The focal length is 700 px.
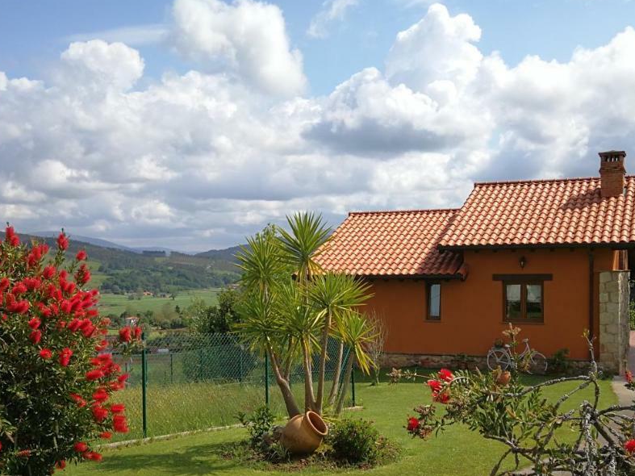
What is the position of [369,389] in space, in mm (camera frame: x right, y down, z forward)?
(1320, 3807, 17428)

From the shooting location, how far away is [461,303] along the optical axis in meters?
19.9

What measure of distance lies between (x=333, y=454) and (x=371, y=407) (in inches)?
192

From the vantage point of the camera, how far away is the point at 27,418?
6.39m

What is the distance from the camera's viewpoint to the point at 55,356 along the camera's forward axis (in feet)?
21.1

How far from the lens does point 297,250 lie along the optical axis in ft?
37.1

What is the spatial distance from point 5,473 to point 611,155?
18.3m

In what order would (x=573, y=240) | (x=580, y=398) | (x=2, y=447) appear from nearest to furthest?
(x=2, y=447)
(x=580, y=398)
(x=573, y=240)

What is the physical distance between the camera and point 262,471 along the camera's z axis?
912 centimetres

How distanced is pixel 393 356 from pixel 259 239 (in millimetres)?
10789

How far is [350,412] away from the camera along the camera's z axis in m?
13.8

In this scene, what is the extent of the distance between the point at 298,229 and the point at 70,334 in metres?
4.94

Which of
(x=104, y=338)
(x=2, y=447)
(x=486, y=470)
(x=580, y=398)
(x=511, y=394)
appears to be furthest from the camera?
(x=580, y=398)

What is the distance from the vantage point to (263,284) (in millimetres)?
11114

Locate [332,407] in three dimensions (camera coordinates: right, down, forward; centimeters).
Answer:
(25, 277, 1128)

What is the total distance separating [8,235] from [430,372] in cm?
1483

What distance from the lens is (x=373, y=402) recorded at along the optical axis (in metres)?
15.2

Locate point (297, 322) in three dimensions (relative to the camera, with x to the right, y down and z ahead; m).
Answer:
(-0.29, 1.23, 10.16)

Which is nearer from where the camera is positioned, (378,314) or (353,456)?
(353,456)

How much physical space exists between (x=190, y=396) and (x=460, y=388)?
10348mm

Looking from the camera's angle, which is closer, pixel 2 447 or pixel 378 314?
pixel 2 447

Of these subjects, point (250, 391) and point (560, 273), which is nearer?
point (250, 391)

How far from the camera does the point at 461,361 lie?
64.5ft
